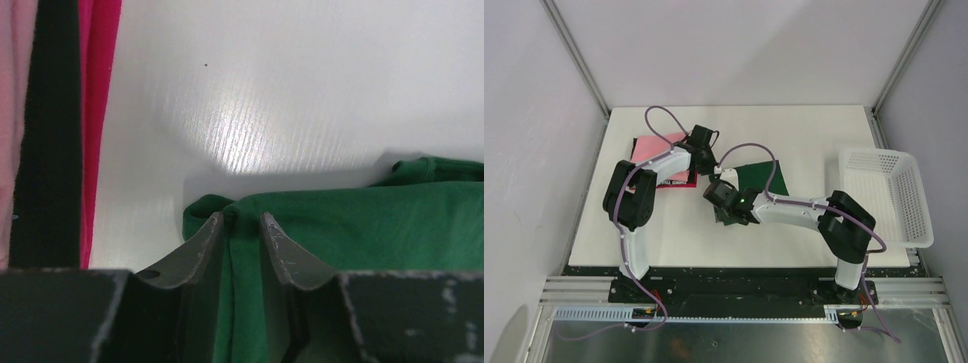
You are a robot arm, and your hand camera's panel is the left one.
The green t-shirt near (363, 234) lies at roughly 180 millimetres from the camera.
Comparing the surface at (317, 123) and the surface at (369, 187), the smaller distance from the camera belongs to the surface at (317, 123).
Measured from the camera, the surface at (452, 287) is 33 millimetres away.
The actual distance between the surface at (452, 287) and the surface at (317, 123) is close to 133 millimetres.
Looking through the camera, the surface at (353, 246) is about 180 millimetres away.
The camera sees the surface at (252, 298) at a depth of 161 millimetres.
